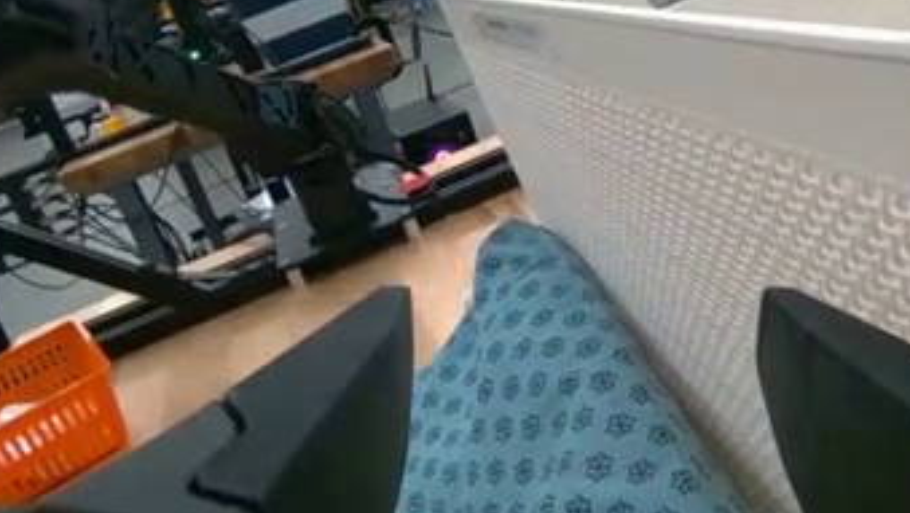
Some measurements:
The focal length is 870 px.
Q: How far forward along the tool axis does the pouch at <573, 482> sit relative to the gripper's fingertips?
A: Along the tool axis, the pouch at <573, 482> sits beyond the tool tip by 12.4 centimeters.
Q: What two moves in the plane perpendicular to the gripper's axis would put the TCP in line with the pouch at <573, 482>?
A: Aligning the claw with the pouch at <573, 482> in the gripper's own frame takes 0.7 centimeters to the right and 12.8 centimeters down.
